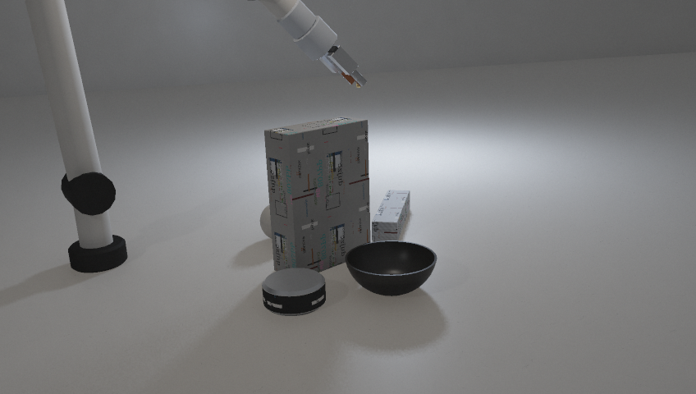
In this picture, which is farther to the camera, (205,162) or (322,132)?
(205,162)

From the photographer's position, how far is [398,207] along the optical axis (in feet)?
3.630

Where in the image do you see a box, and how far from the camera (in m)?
[391,216], 1.059 m

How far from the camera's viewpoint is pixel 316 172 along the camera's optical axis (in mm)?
887

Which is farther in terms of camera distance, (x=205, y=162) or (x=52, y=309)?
(x=205, y=162)

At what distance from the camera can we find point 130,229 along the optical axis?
115.1 cm

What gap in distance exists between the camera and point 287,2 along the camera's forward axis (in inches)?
42.72

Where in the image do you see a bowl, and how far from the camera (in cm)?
(391, 263), 91.1 cm

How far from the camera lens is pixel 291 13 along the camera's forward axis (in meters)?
1.090

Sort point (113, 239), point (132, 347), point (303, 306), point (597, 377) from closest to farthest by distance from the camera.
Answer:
point (597, 377) < point (132, 347) < point (303, 306) < point (113, 239)

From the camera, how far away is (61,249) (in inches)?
41.81

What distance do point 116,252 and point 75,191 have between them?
116mm

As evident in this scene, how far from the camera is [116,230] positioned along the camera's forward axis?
1149mm

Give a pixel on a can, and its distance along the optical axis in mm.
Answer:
(294, 291), 787 mm

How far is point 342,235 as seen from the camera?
3.110 feet

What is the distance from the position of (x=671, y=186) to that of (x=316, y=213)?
840 millimetres

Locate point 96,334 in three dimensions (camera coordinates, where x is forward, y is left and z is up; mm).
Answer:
(768, 316, -173)

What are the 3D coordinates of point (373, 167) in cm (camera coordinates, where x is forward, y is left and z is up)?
(155.5, -6.4, 7.6)

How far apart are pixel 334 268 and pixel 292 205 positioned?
0.136 metres

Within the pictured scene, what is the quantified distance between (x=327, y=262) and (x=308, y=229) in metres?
0.070
